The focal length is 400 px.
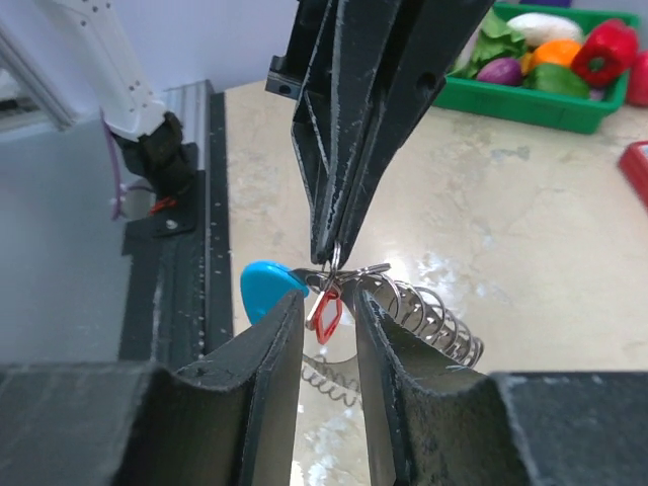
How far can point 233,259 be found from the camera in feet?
1.87

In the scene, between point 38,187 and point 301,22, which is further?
point 38,187

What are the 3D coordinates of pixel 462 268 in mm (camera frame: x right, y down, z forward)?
(165, 25, 505)

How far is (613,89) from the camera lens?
562 mm

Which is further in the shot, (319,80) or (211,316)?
(211,316)

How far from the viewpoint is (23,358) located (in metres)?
0.52

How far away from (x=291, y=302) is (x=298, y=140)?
3.94 inches

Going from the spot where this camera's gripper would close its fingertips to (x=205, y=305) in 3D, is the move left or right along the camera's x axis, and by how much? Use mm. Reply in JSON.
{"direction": "left", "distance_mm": 170}

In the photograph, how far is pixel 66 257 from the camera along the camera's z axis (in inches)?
24.04

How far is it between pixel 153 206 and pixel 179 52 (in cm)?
34.3

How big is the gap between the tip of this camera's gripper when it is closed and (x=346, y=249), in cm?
2.4

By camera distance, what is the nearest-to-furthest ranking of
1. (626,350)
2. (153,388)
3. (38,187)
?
(153,388) < (626,350) < (38,187)

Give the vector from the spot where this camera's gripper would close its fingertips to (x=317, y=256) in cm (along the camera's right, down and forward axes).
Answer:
(-0.5, -1.5, 1.7)

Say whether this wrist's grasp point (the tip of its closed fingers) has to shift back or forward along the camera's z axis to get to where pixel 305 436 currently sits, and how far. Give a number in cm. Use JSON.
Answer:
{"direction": "forward", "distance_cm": 27.6}

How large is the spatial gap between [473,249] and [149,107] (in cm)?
45.4

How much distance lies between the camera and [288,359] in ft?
0.32

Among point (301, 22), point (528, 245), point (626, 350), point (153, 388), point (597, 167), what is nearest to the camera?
point (153, 388)

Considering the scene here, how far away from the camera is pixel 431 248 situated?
528 millimetres

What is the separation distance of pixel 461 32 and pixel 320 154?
2.99 inches

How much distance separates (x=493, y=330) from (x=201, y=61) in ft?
2.40

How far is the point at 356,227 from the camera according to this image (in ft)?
0.53

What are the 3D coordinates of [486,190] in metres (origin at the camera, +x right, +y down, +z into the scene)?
(0.220, -0.083, 0.566)

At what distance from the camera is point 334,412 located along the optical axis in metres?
0.43

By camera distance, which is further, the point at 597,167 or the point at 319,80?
the point at 597,167

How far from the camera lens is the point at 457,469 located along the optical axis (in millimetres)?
42

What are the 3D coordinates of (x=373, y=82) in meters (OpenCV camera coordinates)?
(0.016, -0.063, 0.150)

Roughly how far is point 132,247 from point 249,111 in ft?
1.09
